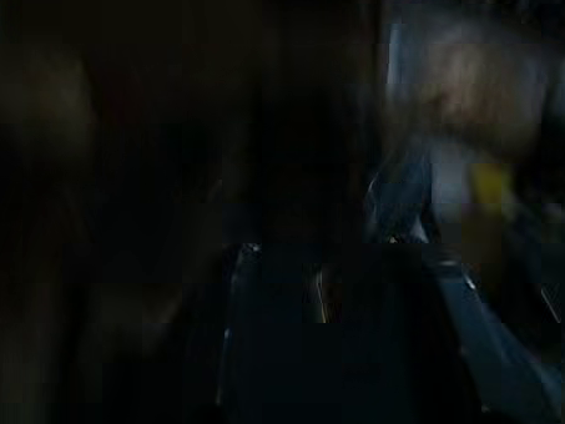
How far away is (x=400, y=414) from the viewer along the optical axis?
0.215ft

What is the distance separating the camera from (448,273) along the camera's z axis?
0.082 meters

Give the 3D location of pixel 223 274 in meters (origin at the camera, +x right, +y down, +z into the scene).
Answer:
(-0.010, 0.010, 0.086)

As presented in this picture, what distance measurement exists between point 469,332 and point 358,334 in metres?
0.015

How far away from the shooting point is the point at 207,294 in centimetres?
8.1

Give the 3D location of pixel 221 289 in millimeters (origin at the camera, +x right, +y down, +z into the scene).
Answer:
(-10, 12, 82)

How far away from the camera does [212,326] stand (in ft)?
0.242

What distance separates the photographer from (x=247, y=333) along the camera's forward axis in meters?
0.073

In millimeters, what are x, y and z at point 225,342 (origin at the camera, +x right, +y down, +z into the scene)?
(-8, 18, 71)

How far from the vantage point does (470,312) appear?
74mm

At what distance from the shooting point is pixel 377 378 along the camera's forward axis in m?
0.070

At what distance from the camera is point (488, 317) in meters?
0.075

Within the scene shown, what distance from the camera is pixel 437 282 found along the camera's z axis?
79 mm
